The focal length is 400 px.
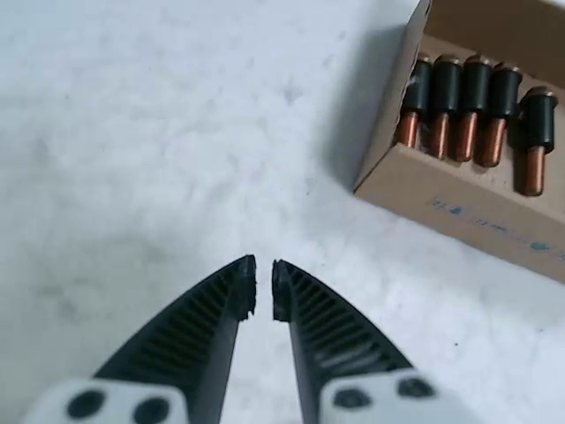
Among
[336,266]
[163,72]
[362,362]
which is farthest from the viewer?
[163,72]

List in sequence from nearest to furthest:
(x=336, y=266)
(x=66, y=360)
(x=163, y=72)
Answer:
(x=66, y=360), (x=336, y=266), (x=163, y=72)

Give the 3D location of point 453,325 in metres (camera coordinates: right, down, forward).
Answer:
(0.079, 0.056, 0.196)

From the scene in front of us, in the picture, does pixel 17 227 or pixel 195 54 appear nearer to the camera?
pixel 17 227

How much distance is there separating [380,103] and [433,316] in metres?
0.130

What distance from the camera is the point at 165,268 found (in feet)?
0.609

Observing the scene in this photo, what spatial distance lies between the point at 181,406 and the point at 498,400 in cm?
17.0

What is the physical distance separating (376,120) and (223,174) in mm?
98

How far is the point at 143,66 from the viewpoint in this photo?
0.231 m

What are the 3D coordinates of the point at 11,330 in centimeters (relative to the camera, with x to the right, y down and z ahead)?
(-11.7, 4.9, 16.6)

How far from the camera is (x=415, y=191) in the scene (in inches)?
7.43

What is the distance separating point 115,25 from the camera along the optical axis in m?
0.241

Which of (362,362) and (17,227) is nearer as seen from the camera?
(362,362)

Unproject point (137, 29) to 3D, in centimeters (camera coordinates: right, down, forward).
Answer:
(-9.4, -11.0, 24.1)

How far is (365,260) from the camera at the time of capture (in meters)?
0.203

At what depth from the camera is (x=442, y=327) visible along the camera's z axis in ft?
0.641

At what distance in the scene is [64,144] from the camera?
0.204 m

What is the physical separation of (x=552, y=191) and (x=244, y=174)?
0.181 m

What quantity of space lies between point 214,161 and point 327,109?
0.252 feet

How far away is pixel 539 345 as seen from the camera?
0.199m

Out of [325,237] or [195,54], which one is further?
[195,54]

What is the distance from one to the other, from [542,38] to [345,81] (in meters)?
0.123

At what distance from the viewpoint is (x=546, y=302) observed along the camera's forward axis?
0.687ft
